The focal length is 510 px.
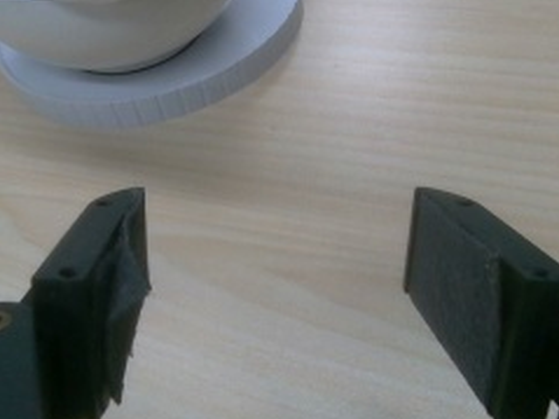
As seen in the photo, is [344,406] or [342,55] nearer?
[344,406]

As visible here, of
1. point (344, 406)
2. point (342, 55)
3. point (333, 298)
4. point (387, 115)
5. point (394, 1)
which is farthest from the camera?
point (394, 1)

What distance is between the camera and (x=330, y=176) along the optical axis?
0.664 feet

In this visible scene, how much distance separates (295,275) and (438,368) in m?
0.052

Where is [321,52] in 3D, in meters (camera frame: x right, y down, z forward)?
(0.020, -0.076, 0.247)

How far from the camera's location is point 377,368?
0.158m

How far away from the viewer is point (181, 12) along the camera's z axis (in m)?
0.192

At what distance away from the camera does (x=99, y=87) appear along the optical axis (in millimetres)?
226

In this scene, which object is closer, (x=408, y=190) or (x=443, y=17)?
(x=408, y=190)

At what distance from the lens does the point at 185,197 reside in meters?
0.203

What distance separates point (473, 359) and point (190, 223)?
128 mm

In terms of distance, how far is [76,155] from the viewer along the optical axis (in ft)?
0.728

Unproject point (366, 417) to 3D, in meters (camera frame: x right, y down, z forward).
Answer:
(0.024, 0.059, 0.150)

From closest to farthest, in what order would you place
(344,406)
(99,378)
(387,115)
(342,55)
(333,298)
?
(99,378), (344,406), (333,298), (387,115), (342,55)

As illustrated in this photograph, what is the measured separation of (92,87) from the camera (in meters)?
0.227

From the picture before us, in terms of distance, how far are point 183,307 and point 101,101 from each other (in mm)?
106

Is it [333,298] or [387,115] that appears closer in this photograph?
[333,298]

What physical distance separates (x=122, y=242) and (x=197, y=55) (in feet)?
0.553

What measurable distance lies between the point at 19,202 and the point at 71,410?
0.541 feet

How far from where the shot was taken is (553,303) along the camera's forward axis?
0.074 meters

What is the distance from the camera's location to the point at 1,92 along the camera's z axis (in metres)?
0.255

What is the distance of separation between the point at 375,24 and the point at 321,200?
0.368 ft

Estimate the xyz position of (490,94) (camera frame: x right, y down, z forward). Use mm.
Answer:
(88, -49, 221)
